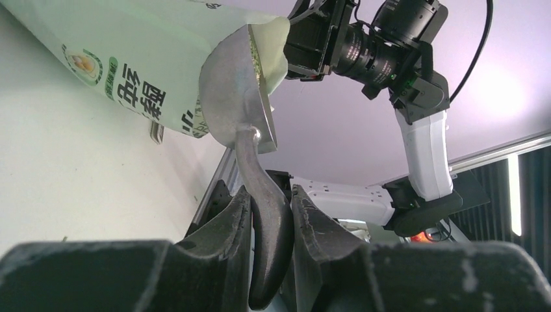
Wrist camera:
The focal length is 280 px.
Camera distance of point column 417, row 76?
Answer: 0.344 metres.
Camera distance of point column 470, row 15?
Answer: 0.635 metres.
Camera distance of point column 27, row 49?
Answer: 0.264 metres.
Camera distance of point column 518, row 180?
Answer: 2.672 metres.
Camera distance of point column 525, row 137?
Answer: 0.771 metres.
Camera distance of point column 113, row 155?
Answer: 0.326 metres.
